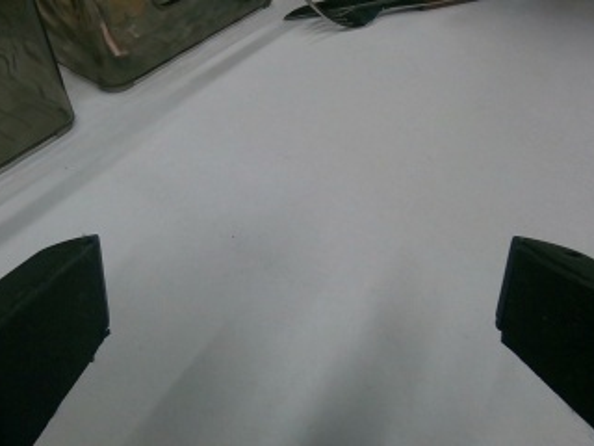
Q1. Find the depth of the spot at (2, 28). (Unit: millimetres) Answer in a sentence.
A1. It's about 133 millimetres away.

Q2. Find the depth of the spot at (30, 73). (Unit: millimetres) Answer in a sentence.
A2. It's about 150 millimetres away.

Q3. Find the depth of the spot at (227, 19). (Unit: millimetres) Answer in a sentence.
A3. It's about 245 millimetres away.

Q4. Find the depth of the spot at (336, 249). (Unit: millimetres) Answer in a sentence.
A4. It's about 158 millimetres away.

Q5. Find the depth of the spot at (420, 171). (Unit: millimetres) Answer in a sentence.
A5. It's about 193 millimetres away.

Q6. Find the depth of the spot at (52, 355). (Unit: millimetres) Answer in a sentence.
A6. It's about 64 millimetres away.

